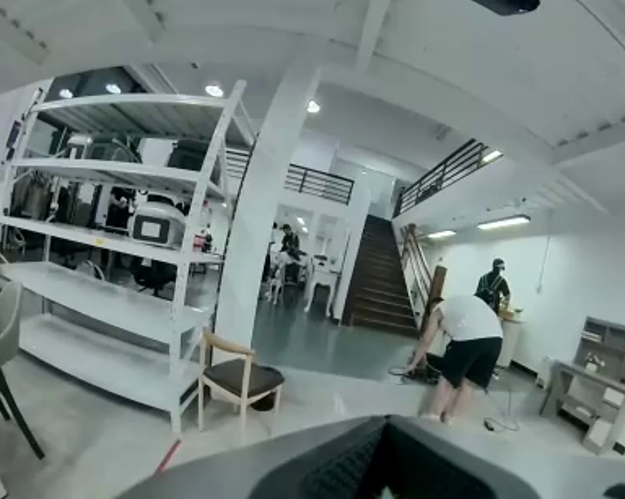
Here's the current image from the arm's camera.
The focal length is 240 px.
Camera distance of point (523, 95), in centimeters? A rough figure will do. Looks like 137 cm.
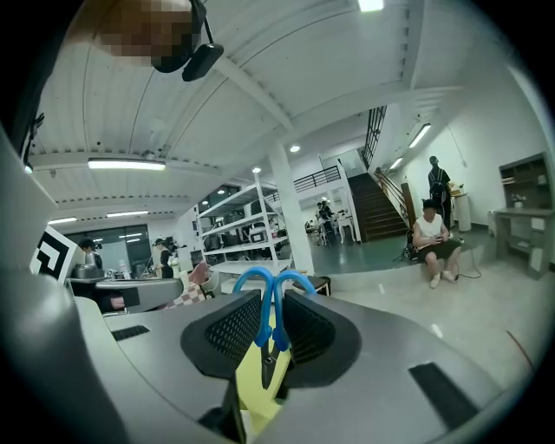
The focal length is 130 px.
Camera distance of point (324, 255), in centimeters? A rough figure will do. Looks like 282 cm.
